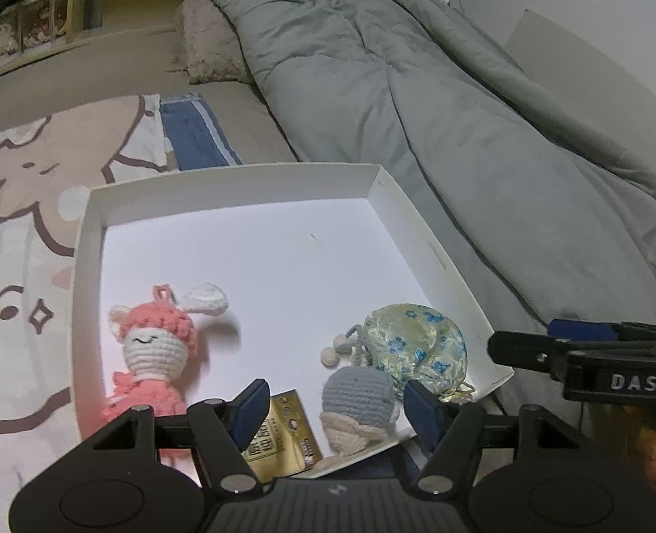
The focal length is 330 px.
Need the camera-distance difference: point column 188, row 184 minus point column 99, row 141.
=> approximately -62mm
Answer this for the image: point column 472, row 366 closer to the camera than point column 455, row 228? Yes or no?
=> yes
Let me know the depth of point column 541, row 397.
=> approximately 234mm
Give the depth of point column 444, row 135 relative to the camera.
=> approximately 349mm
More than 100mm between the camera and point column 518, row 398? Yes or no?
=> yes
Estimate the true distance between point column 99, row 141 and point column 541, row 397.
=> approximately 591mm
